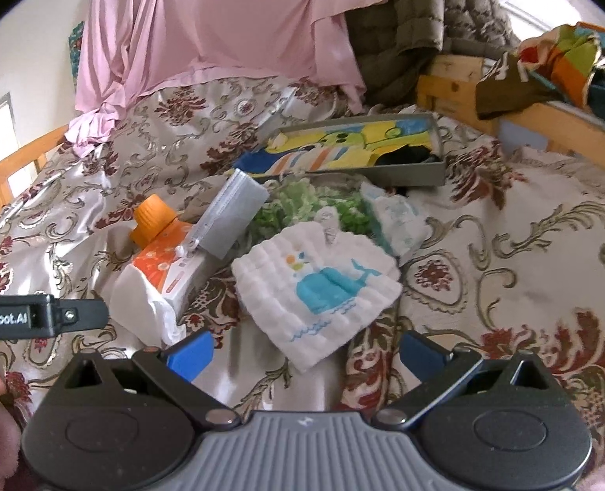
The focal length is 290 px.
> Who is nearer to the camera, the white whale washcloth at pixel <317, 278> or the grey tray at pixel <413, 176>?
The white whale washcloth.
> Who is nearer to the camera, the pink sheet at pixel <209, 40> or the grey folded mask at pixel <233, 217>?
The grey folded mask.
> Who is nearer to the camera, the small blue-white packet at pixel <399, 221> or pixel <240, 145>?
The small blue-white packet at pixel <399, 221>.
